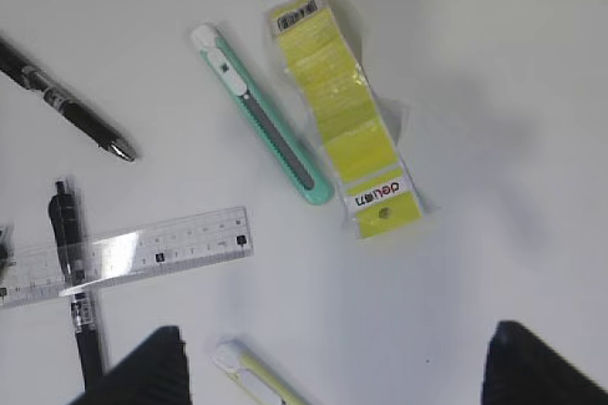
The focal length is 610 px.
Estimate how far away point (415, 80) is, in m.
0.342
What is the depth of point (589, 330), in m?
0.311
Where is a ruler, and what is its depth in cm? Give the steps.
Location: (214, 237)
Edge pixels: (116, 233), (126, 281)
Size in pixels = √((126 − 116)² + (281 − 233)²) = 49 px
True size ≈ 3.0 cm
Depth = focal length × true size / size in pixels = 610 × 3.0 / 49 = 37.3 cm
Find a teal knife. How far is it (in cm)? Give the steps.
Location: (262, 112)
Edge pixels: (199, 26), (324, 201)
Size in pixels = √((324 − 199)² + (201 − 26)²) = 215 px
True size ≈ 12.8 cm
Depth = focal length × true size / size in pixels = 610 × 12.8 / 215 = 36.3 cm
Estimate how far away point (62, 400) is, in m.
0.374
